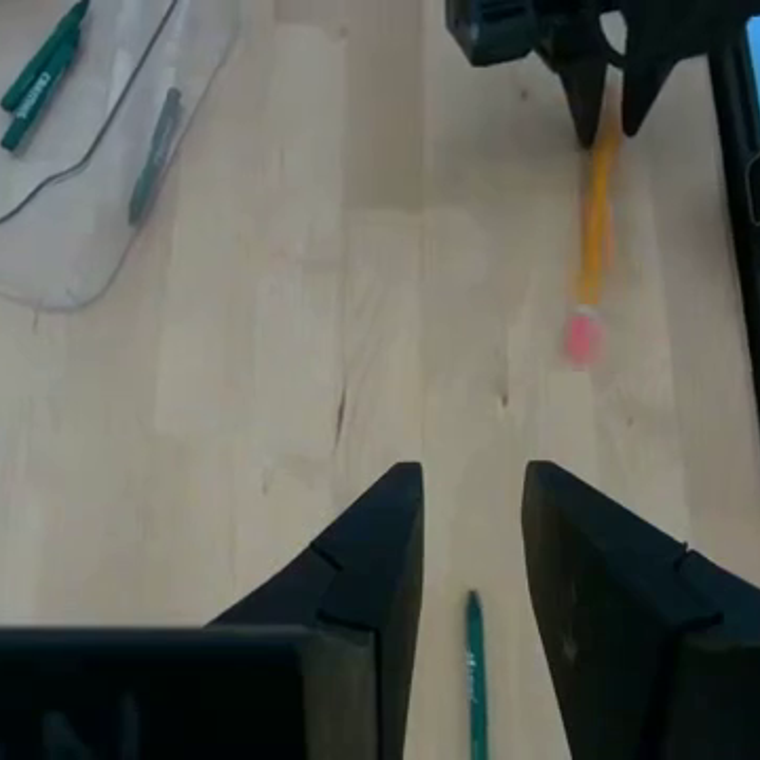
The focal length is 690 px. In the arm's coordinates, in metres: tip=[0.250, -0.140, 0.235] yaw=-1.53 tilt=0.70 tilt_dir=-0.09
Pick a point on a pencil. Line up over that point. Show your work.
Pencil: pixel (594, 201)
Going straight down, the gripper lands at: (375, 592)
Gap right in the picture ≈ 0.126 m
Gap up in the picture ≈ 0.225 m
Picture right, in the arm's axes = (cos(yaw), sin(yaw)) = (cos(-1.53), sin(-1.53)) = (0.041, -0.999)
Picture up, in the arm's axes = (-sin(yaw), cos(yaw)) = (0.999, 0.041)
Move = gap right × picture right + gap up × picture up = 0.126 × (0.041, -0.999) + 0.225 × (0.999, 0.041) = (0.230, -0.117) m
Target = tip + move = (0.250, -0.140) + (0.230, -0.117) = (0.480, -0.257) m
Distance to move = √(0.230² + (-0.117)²) = 0.258 m
Lined up before the move (within 0.02 m)? 0.258 ≥ 0.02, so no
